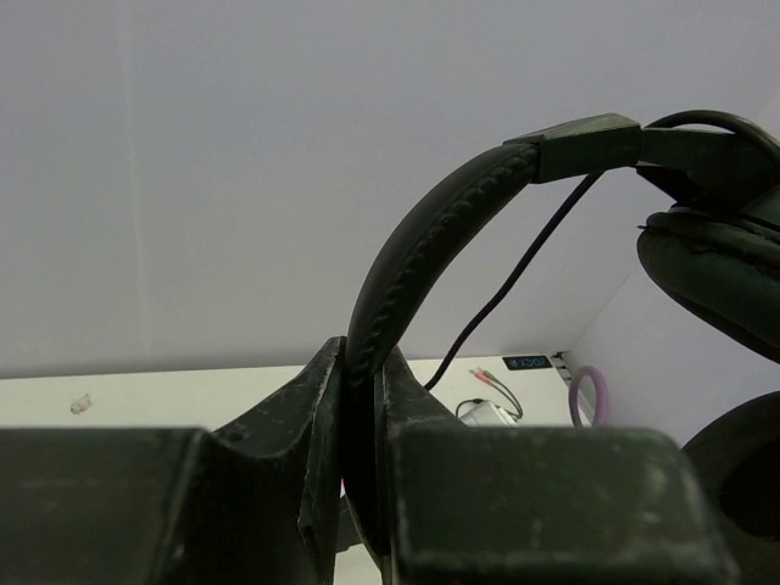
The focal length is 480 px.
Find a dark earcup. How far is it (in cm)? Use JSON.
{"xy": [719, 268], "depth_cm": 11.5}
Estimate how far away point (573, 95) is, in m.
0.591
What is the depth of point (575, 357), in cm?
101.2
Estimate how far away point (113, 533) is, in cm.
3.0
